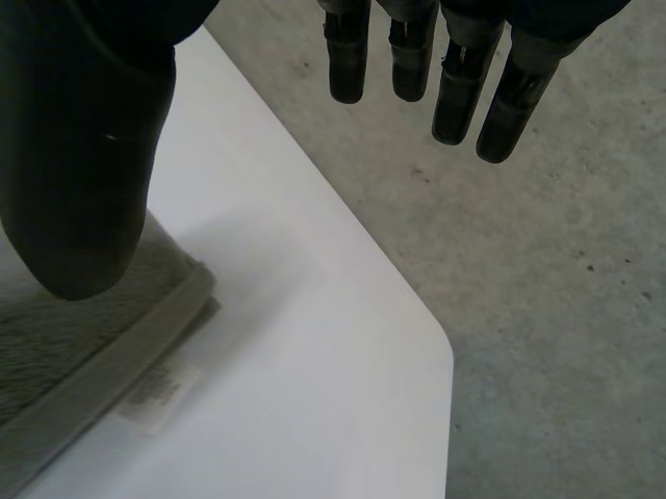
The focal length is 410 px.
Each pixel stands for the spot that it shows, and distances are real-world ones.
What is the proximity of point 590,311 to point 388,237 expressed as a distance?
28.3cm

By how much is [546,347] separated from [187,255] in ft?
1.69

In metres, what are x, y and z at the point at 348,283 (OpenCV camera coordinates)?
(0.021, 0.041, 0.457)

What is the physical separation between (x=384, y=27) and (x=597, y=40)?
0.23m

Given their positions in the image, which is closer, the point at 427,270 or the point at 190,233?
the point at 190,233

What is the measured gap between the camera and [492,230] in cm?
54.0

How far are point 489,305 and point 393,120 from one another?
0.29m

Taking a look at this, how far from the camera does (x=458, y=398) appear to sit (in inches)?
25.59

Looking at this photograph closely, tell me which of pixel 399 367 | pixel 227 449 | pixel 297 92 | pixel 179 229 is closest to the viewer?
pixel 227 449

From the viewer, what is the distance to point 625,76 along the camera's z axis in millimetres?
437

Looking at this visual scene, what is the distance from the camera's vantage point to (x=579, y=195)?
0.49 metres

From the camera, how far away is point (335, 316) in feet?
1.31

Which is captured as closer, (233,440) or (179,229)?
(233,440)

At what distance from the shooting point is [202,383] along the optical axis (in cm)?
24.8

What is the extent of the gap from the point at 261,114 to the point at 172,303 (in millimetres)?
349

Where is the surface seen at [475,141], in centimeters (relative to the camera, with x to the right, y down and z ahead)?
(18.2, -13.0, 51.0)

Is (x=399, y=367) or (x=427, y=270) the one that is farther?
(x=427, y=270)

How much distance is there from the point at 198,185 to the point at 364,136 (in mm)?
275

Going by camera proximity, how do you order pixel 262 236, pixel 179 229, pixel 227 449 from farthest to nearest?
1. pixel 262 236
2. pixel 179 229
3. pixel 227 449

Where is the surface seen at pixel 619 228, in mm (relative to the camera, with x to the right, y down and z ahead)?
(351, -22, 491)

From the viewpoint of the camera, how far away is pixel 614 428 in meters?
0.58

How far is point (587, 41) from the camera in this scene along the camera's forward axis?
0.44 m

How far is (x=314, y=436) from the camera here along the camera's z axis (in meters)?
0.30
